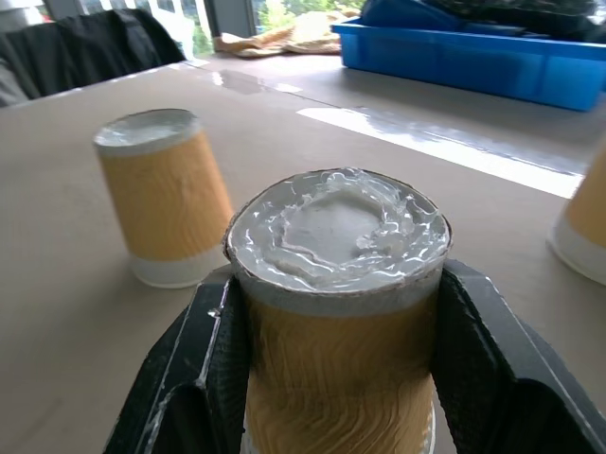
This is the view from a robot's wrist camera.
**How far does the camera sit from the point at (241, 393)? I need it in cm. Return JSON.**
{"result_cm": 7.7}

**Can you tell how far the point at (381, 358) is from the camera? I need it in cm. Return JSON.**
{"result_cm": 7.5}

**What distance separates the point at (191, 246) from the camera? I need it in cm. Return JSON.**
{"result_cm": 21.0}

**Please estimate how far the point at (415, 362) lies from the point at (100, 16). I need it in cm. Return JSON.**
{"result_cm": 127.2}

